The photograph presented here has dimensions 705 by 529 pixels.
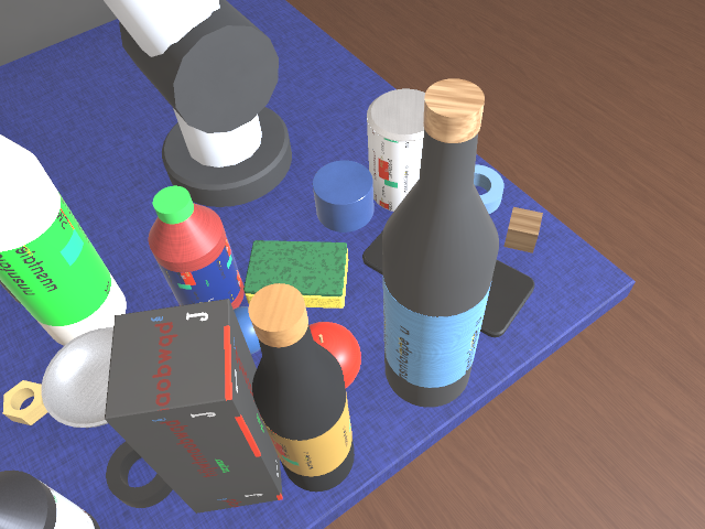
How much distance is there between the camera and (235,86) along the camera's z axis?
0.580m

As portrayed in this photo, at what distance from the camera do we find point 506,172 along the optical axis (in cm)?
184.3

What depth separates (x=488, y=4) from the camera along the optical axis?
2353mm

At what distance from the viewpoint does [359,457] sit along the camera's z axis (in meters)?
0.512

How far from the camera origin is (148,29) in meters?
0.523

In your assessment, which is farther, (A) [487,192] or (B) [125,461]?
(A) [487,192]

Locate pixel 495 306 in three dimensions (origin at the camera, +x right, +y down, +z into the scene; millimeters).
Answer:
(133, 40, 581)

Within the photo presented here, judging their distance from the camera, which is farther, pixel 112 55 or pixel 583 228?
pixel 583 228

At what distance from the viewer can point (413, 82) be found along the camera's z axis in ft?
6.921

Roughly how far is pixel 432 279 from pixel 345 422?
0.124 m

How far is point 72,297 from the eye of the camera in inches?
20.95

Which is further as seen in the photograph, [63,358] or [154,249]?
[63,358]

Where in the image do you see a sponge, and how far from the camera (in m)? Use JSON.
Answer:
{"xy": [300, 270], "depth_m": 0.593}

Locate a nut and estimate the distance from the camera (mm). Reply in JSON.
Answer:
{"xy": [18, 399], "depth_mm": 551}

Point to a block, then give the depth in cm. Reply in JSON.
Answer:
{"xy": [523, 229], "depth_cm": 60.6}

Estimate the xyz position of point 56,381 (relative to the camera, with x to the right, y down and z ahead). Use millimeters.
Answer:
(-263, 104, 552)

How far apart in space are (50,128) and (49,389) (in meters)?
0.380

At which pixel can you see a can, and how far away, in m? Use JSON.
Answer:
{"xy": [394, 144], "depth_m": 0.583}

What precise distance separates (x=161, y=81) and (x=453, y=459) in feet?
3.486

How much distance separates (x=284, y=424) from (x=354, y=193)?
0.297 metres

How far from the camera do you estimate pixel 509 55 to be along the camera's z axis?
2.167 m
